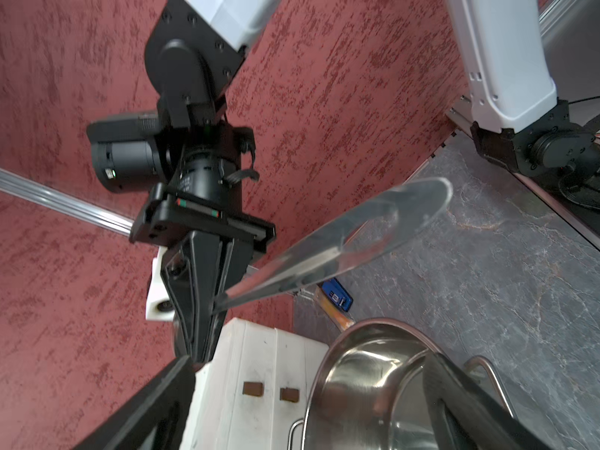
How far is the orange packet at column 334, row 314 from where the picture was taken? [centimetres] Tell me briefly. The distance from the camera to the orange packet at column 334, row 314 is 65.5 centimetres.
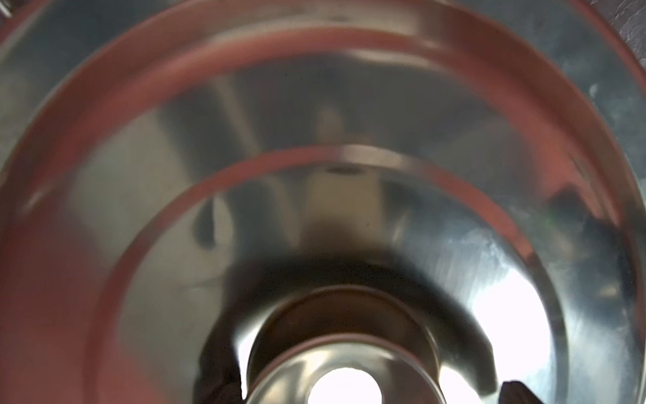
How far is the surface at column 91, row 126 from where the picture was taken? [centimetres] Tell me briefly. The distance from the camera to the surface at column 91, row 126 is 10.3 centimetres.
